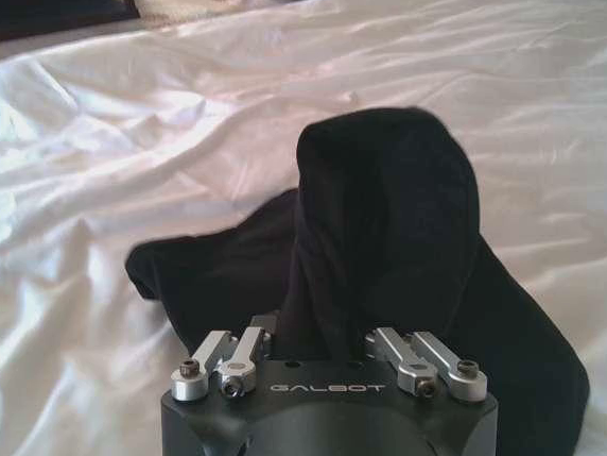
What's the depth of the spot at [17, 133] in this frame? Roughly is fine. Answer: The depth is 0.46 m.
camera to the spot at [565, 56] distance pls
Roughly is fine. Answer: 0.73 m.
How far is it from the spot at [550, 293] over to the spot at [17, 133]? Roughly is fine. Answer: ~0.56 m
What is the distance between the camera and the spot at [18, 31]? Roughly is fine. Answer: The spot at [18, 31] sits about 2.42 m away.
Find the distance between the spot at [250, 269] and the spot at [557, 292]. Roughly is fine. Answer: 0.24 m
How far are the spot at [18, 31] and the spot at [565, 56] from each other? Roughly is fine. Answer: That's roughly 2.88 m.
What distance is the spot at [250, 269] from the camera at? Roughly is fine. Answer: Estimated at 0.31 m.
